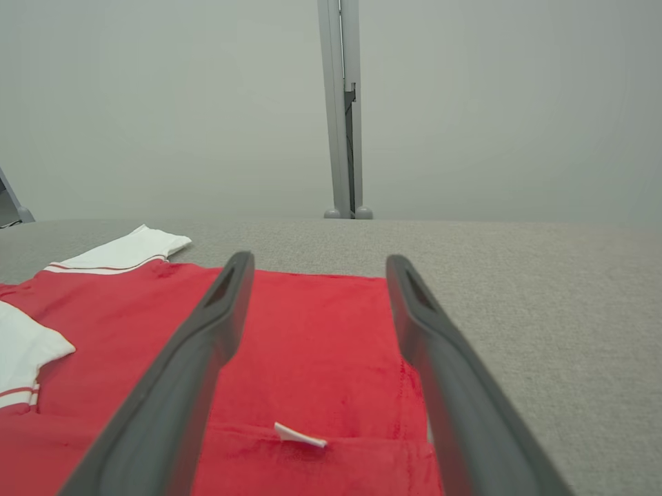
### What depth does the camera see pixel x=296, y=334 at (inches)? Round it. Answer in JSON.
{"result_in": 10}

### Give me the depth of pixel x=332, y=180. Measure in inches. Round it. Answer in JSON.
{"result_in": 29}

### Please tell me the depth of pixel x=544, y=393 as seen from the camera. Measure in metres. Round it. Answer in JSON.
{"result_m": 0.21}

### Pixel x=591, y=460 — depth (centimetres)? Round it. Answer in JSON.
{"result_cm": 18}

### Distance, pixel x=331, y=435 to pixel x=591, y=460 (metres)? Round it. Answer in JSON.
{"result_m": 0.14}

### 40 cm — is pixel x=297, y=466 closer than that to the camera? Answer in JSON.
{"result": true}

